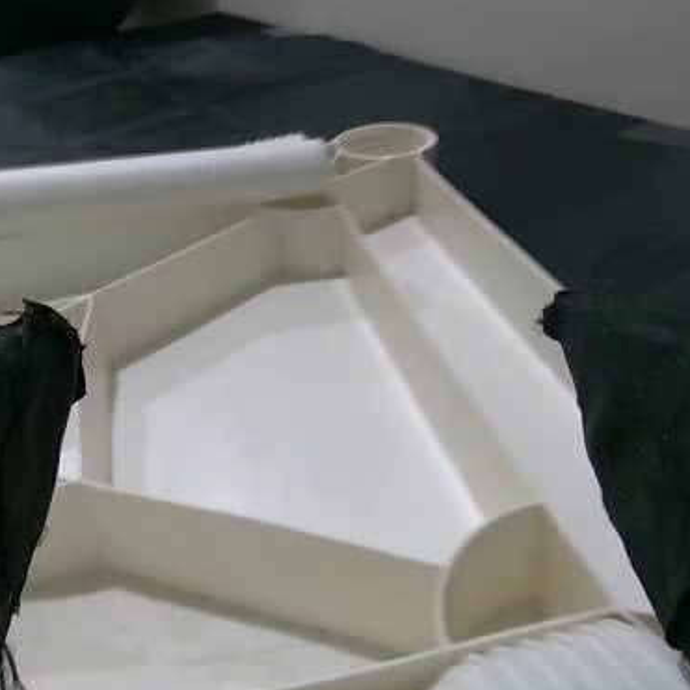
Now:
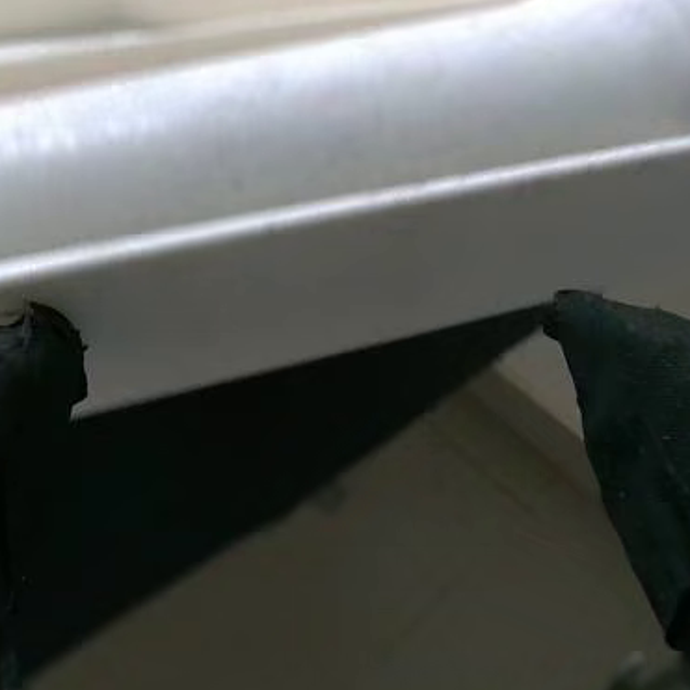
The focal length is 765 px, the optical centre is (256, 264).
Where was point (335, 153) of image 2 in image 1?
out of view
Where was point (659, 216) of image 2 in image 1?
out of view
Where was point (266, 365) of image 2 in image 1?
out of view
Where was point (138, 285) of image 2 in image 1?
out of view
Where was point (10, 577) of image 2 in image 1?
on the gripper
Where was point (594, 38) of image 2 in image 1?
out of view
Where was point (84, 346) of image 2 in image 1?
on the gripper
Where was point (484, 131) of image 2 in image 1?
out of view
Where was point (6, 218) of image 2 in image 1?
out of view
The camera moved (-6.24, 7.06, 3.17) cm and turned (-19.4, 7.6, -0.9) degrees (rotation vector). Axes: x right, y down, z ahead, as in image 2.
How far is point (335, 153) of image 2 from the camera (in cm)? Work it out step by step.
Same point in image 1: out of view, so can't triangulate
Estimated depth ~ 10.7 cm
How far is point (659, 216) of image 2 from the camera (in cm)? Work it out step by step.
Same point in image 1: out of view, so can't triangulate
Estimated depth ~ 11.3 cm
